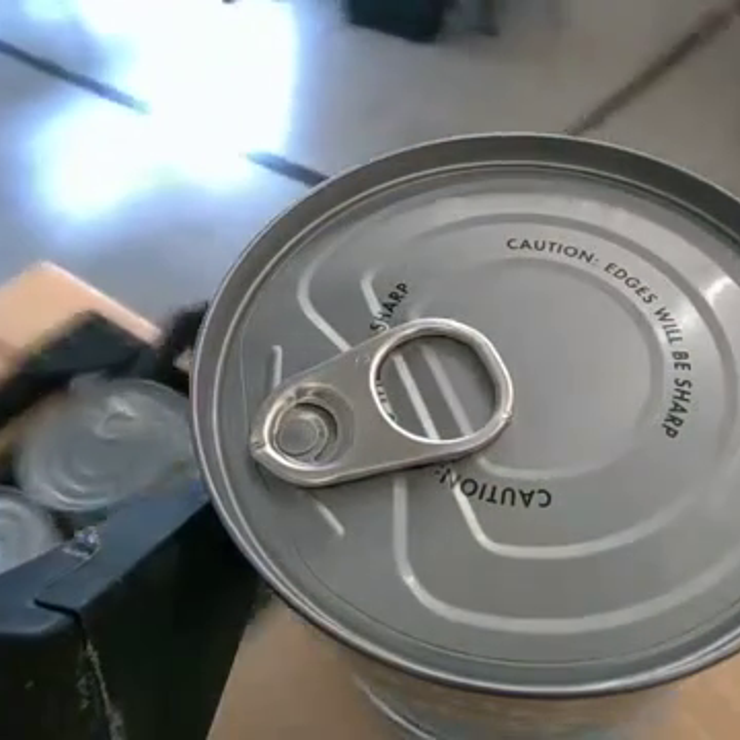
Is the lid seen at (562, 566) supposed to come closer to the camera or go farther from the camera to get to the tin seen at (109, 449)?
farther

in the photo, which way should the gripper shift sideways to get out of the way of the tin seen at (109, 449)?
right

hey, in this photo is the lid on the left or right side of the tin seen at (109, 449)?
right

